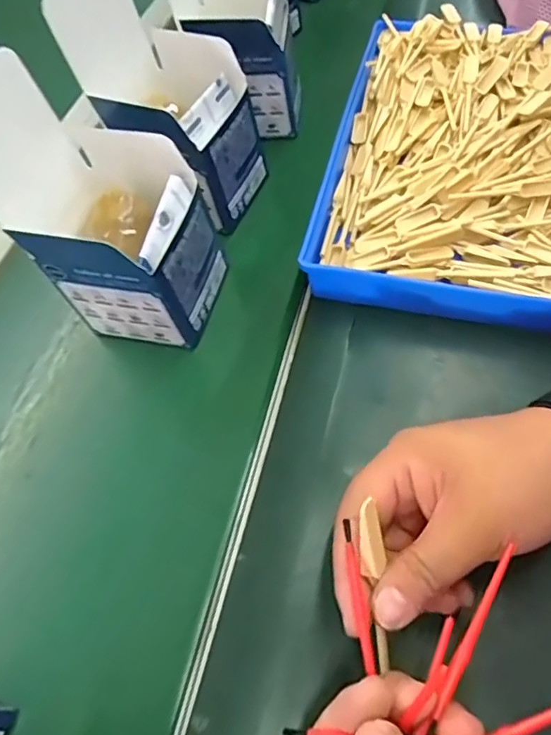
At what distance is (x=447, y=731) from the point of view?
0.228 m

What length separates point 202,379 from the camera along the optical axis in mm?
423

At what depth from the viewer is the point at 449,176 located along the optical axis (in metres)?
0.403

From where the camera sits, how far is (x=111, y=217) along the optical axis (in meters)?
0.361

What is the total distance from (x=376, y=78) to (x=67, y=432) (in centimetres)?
37.8

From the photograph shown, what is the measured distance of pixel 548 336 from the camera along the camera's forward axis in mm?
365

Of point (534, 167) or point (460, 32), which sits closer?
point (534, 167)

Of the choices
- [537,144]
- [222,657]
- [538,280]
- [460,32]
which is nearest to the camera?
[222,657]

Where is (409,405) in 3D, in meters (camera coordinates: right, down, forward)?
(0.087, 0.024, 0.357)

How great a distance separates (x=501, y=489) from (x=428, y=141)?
0.306 m

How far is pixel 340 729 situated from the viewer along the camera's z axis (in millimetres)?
236

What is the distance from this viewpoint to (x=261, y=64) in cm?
43.7

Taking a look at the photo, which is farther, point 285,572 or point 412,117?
point 412,117

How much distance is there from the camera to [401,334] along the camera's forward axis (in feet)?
1.266

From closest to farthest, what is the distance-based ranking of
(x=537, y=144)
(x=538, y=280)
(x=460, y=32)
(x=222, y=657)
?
1. (x=222, y=657)
2. (x=538, y=280)
3. (x=537, y=144)
4. (x=460, y=32)

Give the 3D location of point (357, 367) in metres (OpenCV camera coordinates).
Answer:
(0.057, -0.001, 0.377)

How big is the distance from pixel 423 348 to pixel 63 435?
25.0 cm

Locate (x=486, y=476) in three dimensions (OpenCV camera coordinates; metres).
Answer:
(0.097, 0.049, 0.252)

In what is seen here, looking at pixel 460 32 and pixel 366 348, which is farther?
pixel 460 32

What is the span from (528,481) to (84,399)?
0.298m

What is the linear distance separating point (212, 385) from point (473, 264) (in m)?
0.212

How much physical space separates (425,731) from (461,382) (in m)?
0.197

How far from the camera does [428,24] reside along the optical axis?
471mm
